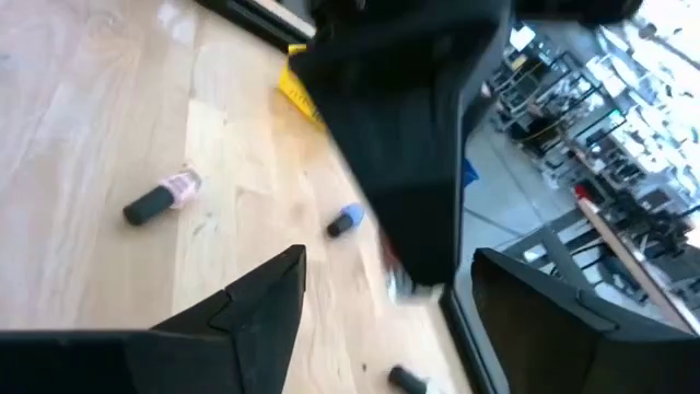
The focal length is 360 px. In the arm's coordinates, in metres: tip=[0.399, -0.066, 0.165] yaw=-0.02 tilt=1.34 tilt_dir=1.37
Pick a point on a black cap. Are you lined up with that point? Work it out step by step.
Black cap: at (156, 200)
Where the gripper would land, going straight down: (385, 260)
Gap right in the picture ≈ -0.074 m
Gap up in the picture ≈ 0.115 m
Picture right, in the arm's axes = (cos(yaw), sin(yaw)) = (cos(-0.02), sin(-0.02)) = (1.000, -0.020)
Picture up, in the arm's axes = (-sin(yaw), cos(yaw)) = (0.020, 1.000)
Move = gap right · picture right + gap up · picture up = -0.074 · (1.000, -0.020) + 0.115 · (0.020, 1.000) = (-0.072, 0.116) m
Target = tip + move = (0.399, -0.066) + (-0.072, 0.116) = (0.327, 0.050) m
Length of the move = √((-0.072)² + 0.116²) = 0.137 m
Lined up (within 0.02 m)? 0.137 ≥ 0.02, so no
